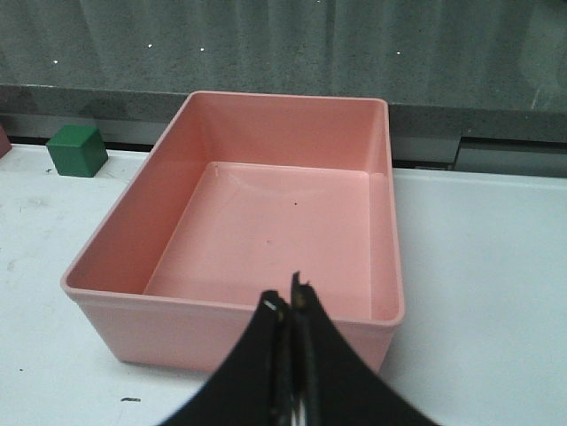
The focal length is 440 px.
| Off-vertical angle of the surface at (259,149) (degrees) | 1 degree |
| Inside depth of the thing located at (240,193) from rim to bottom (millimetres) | 100mm |
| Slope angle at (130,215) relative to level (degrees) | 86 degrees |
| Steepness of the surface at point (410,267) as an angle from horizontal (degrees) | 0 degrees |
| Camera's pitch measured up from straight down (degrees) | 49 degrees |
